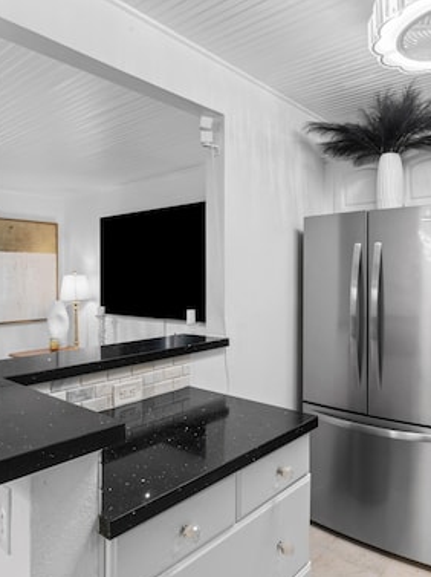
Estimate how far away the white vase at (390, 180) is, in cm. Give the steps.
Endpoints: (390, 152), (390, 208)
Physical size ≈ 31.6 cm
Size in pixels = 208 - 152 = 56 px
Focal length ≈ 440 px
Depth = focal length × physical size / size in pixels = 440 × 31.6 / 56 = 248.3 cm
